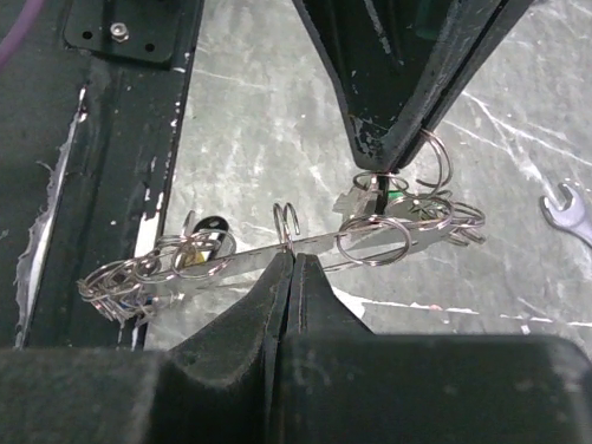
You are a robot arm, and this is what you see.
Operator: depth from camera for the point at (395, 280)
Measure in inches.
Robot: 13.7 inches
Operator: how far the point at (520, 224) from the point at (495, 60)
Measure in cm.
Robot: 13.5 centimeters
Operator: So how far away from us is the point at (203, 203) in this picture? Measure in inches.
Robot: 13.2 inches
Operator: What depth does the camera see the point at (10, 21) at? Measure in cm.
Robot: 33.4 centimeters
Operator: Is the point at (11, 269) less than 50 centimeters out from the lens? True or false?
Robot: true
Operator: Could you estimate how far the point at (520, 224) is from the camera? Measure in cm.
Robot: 37.4 centimeters
